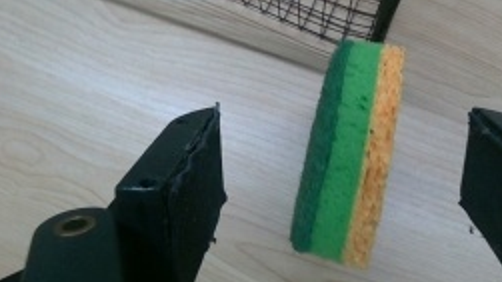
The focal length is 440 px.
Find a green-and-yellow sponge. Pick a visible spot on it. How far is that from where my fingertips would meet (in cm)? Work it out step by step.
Where the fingertips would meet: at (341, 135), depth ~ 11.2 cm
Green-and-yellow sponge: at (351, 145), depth ~ 13.8 cm
Ahead = object depth - fingertip depth = 13.8 - 11.2 = 2.6 cm
Right of the fingertips ~ 0.5 cm
Down from the fingertips ~ 0.5 cm
Distance = sqrt(ahead**2 + right**2 + down**2) = sqrt(2.6**2 + 0.5**2 + 0.5**2) = 2.7 cm
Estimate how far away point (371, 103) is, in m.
0.141
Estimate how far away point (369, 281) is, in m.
0.220
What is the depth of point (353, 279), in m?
0.220
